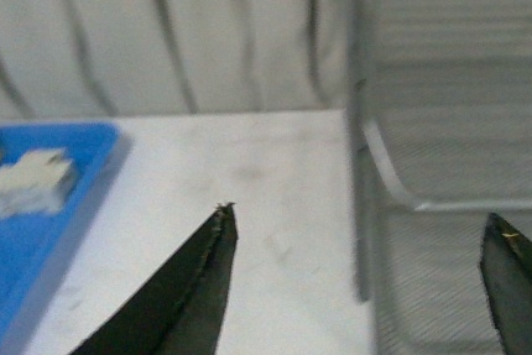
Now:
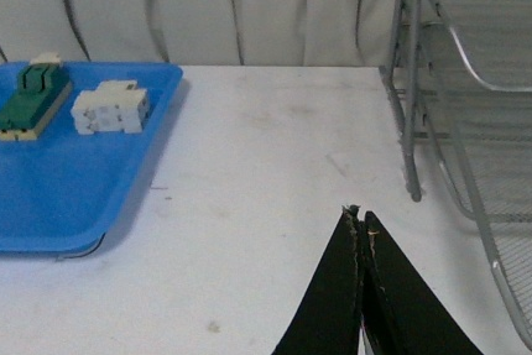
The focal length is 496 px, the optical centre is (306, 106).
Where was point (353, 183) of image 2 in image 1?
[292, 276]
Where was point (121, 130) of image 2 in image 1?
[43, 210]
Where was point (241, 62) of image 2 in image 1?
[192, 111]
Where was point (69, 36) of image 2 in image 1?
[2, 95]
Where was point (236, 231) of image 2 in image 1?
hidden
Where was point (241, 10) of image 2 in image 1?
[182, 59]
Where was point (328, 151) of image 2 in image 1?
[270, 230]
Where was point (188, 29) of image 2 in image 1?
[127, 81]
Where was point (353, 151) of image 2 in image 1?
[299, 229]
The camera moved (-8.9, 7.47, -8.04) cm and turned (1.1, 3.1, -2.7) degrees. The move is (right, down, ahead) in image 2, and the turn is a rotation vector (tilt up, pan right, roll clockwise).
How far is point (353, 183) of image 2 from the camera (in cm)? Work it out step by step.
Same point in image 1: (292, 276)
Lens distortion: small
Without the rotation = (292, 276) rotated by (-1.1, -3.1, 2.7) degrees = (257, 286)
Disparity in y = 286 - 183 = 103 px
Pixels from centre = 286 - 106 = 180 px
Depth = (focal length × move down - pixels from centre × move ahead) / disparity = (496 × 7.47 - 180 × (-8.04)) / 103 = (3705.12 - (-1447.2)) / 103 = 5152.32 / 103 = 50.0 cm
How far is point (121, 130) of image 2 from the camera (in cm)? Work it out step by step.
Same point in image 1: (43, 210)
Lens distortion: small
Without the rotation = (43, 210) rotated by (-1.1, -3.1, 2.7) degrees = (1, 210)
Disparity in x = 1 - 121 = -120 px
Pixels from centre = 1 - 306 = -305 px
Depth = (focal length × move right - pixels from centre × move ahead) / disparity = (496 × (-8.9) - (-305) × (-8.04)) / (-120) = (-4414.4 - 2452.2) / (-120) = -6866.6 / (-120) = 57.2 cm
